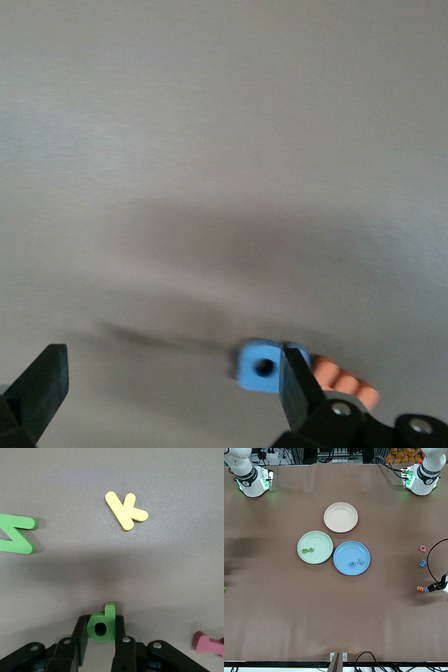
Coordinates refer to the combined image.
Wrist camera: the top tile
lateral correction for the blue letter at [260, 366]: right
